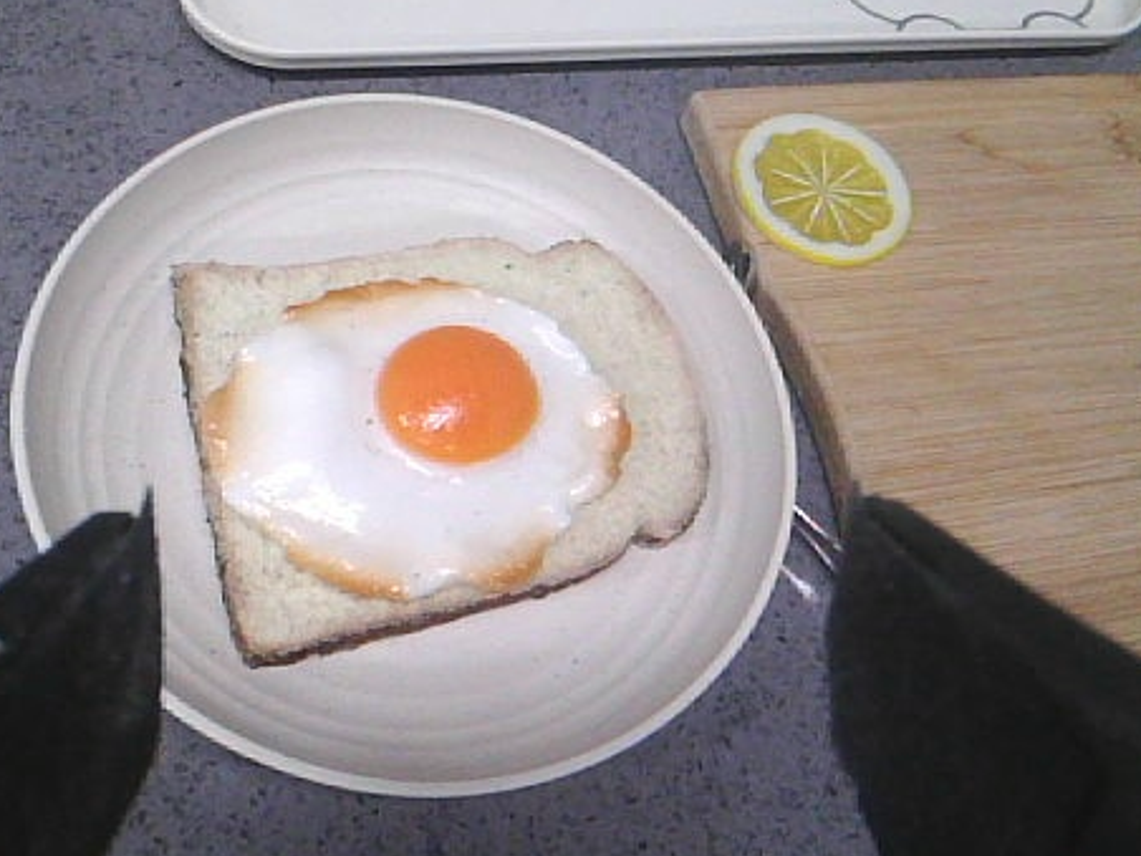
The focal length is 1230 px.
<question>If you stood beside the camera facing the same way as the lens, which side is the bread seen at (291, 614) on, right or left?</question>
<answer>left</answer>
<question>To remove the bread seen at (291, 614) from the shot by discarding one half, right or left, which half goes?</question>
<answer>left</answer>
